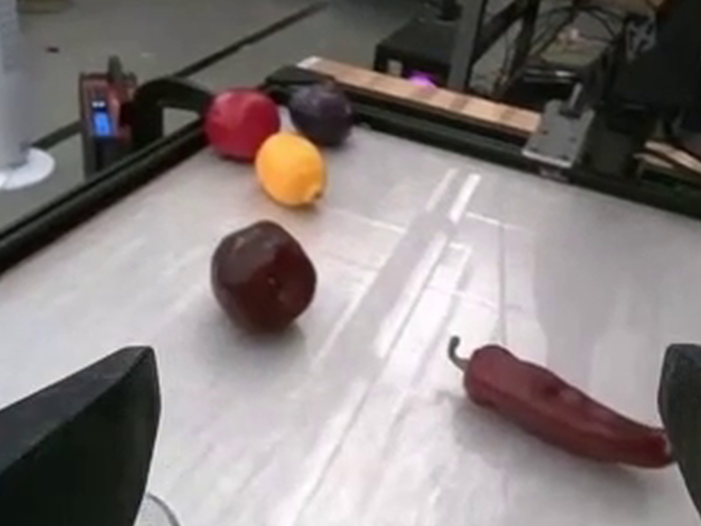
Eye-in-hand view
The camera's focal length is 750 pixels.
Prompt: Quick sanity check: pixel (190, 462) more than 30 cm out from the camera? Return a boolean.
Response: True

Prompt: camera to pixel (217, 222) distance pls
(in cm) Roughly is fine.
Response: The camera is separated from pixel (217, 222) by 59 cm.

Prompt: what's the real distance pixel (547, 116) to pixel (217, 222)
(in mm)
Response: The distance separating pixel (547, 116) and pixel (217, 222) is roughly 424 mm.

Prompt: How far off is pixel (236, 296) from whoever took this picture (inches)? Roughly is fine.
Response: The range from the camera to pixel (236, 296) is 18 in.

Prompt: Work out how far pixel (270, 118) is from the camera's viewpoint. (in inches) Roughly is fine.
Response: Pixel (270, 118) appears at a camera distance of 27 in.

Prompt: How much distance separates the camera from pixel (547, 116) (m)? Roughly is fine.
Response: In camera coordinates, pixel (547, 116) has a depth of 0.83 m.

